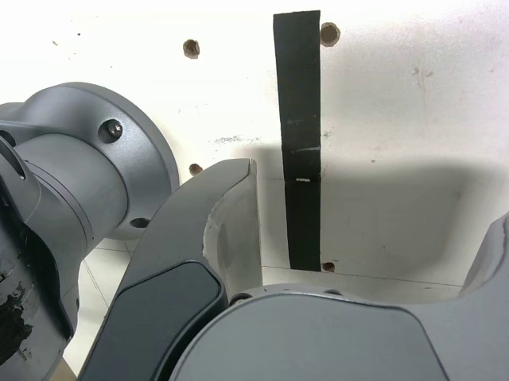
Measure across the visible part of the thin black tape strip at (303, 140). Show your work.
Real size ≈ 1.9 cm
Endpoints: (281, 141), (319, 140)
Apparent size = sqrt((319 - 281)^2 + (141 - 140)^2) = 38 px
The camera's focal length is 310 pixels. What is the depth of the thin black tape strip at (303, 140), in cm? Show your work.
Depth = focal length * real size / apparent size = 310 * 1.9 / 38 = 15.5 cm
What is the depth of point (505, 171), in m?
0.144
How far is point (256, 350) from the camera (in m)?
0.054
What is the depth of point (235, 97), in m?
0.156
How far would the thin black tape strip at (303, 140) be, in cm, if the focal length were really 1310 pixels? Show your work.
Depth = focal length * real size / apparent size = 1310 * 1.9 / 38 = 65.5 cm
